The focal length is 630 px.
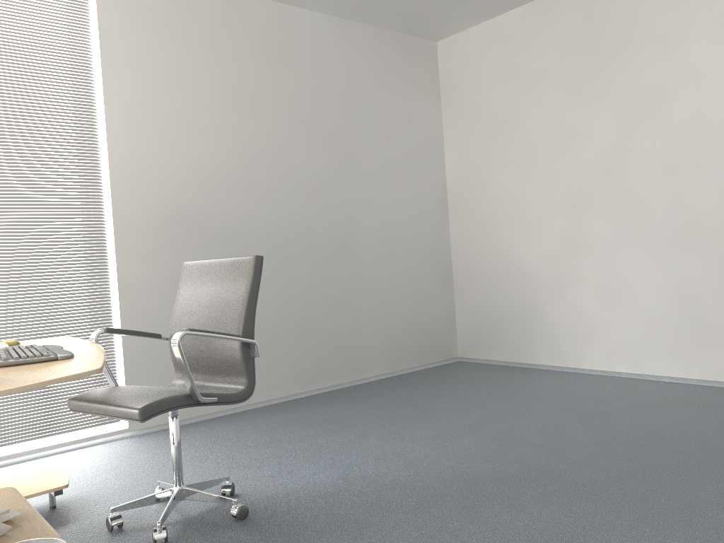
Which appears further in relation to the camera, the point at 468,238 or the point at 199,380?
the point at 468,238

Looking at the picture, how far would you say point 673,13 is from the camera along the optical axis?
424 cm

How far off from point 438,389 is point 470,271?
144cm

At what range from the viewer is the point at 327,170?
499 centimetres

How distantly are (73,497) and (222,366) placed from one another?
100cm

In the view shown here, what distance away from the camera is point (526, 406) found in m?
3.98

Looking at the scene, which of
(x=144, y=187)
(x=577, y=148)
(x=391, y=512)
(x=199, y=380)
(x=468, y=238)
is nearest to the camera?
(x=391, y=512)

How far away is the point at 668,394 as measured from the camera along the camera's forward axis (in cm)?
402

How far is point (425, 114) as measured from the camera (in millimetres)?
5738

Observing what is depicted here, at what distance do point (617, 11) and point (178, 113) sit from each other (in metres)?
3.20

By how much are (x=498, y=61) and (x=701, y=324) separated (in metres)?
2.67

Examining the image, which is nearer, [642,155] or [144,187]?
[144,187]

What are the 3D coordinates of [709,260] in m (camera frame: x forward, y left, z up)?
(4.16, -2.31, 0.07)

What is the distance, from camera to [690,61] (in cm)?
418

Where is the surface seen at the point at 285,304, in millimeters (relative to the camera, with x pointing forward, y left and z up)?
(4697, 569, -246)

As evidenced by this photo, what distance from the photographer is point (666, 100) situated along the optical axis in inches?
170

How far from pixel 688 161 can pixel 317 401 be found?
3045mm

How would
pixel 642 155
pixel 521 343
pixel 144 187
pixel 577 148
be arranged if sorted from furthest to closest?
1. pixel 521 343
2. pixel 577 148
3. pixel 642 155
4. pixel 144 187

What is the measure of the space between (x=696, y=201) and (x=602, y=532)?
9.31ft

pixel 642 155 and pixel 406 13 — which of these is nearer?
pixel 642 155

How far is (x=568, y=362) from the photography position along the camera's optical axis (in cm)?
502

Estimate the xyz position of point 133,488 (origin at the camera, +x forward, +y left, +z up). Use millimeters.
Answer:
(2950, 1076, -1019)

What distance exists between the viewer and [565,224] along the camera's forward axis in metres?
4.96
